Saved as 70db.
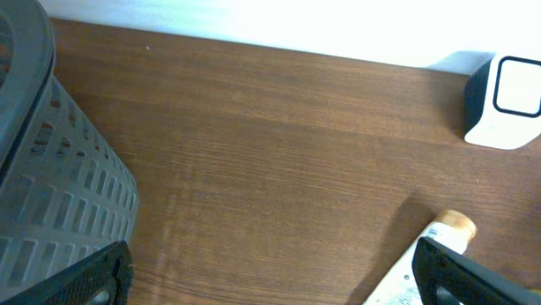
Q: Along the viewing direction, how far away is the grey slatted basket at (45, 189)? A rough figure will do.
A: 20 cm
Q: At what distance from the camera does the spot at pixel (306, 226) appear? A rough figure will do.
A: 41 cm
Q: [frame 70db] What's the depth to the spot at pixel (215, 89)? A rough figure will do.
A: 49 cm
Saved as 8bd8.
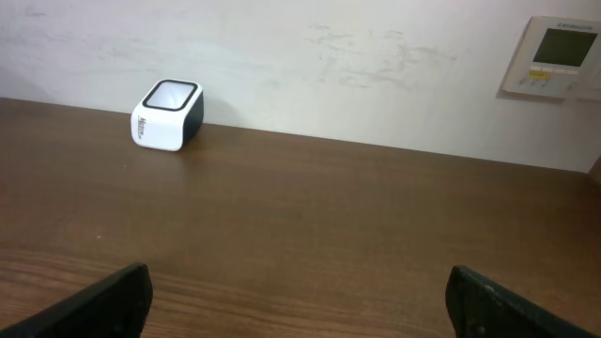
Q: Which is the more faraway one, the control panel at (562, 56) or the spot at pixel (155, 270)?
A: the control panel at (562, 56)
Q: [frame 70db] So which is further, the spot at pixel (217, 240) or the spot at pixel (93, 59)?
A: the spot at pixel (93, 59)
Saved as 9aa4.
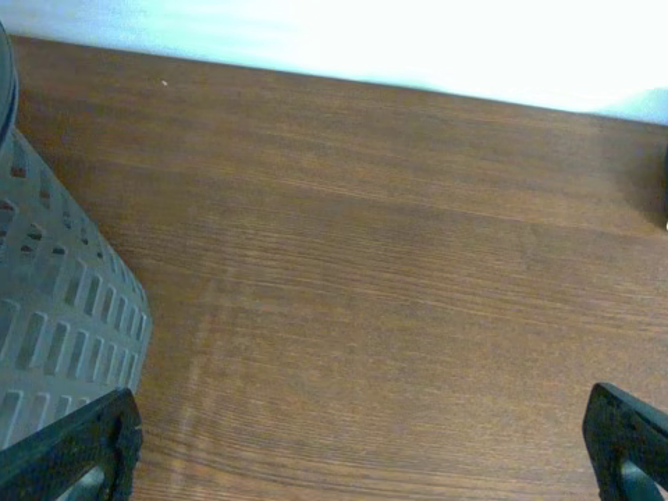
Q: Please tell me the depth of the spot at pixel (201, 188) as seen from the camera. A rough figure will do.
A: 48 cm
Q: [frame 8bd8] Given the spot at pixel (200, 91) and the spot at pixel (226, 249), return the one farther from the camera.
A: the spot at pixel (200, 91)
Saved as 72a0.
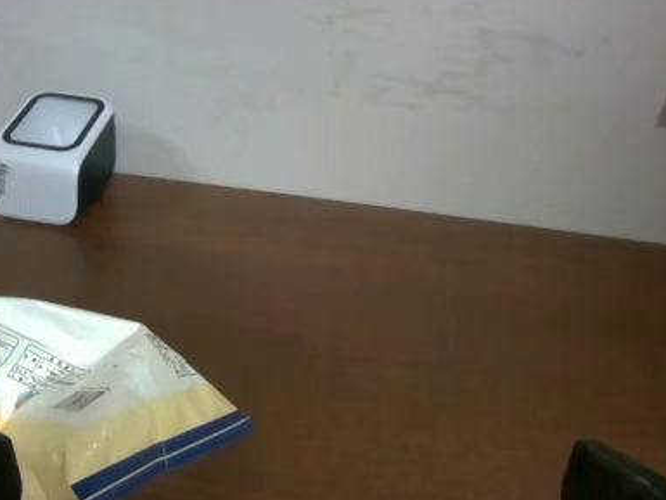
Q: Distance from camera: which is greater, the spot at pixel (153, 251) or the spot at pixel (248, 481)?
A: the spot at pixel (153, 251)
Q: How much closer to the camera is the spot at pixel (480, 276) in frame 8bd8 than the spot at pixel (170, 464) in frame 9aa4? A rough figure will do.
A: 30 cm
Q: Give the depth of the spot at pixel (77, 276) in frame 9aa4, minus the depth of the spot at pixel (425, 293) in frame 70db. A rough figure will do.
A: 18 cm
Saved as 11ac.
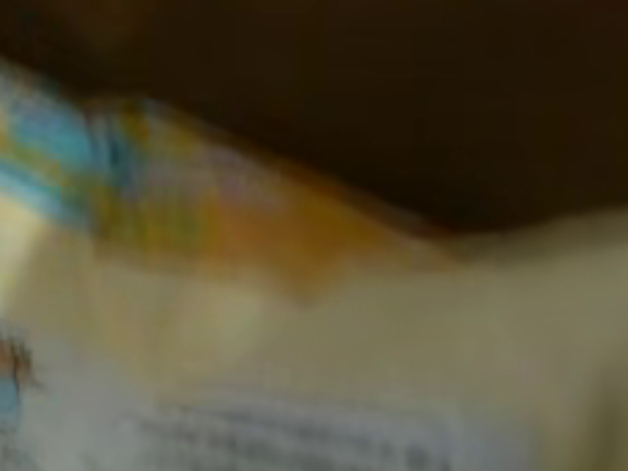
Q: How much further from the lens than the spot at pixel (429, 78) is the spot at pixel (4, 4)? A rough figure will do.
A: 3 cm
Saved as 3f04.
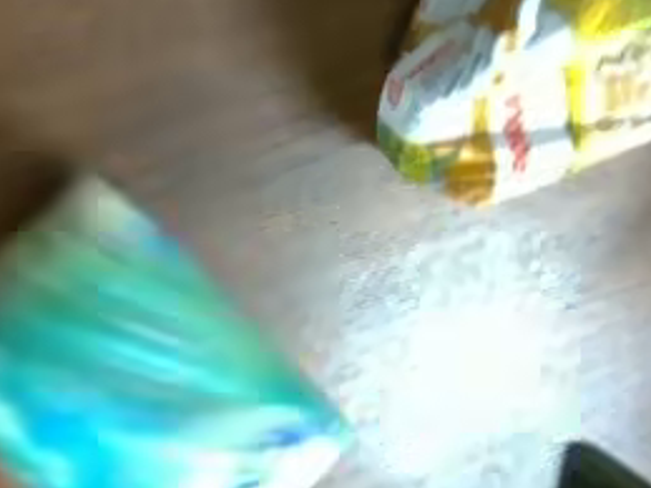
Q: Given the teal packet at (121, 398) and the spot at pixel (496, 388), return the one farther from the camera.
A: the spot at pixel (496, 388)
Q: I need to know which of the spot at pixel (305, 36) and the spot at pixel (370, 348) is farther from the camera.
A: the spot at pixel (370, 348)
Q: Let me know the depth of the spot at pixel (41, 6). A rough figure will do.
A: 17 cm
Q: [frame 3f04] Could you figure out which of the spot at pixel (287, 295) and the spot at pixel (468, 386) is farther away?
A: the spot at pixel (468, 386)
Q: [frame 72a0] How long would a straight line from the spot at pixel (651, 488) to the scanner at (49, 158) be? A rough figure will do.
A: 51 cm
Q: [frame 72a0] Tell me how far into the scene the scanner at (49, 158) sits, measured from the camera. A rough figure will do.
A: 48 cm
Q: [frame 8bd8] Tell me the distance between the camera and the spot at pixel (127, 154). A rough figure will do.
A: 49 cm
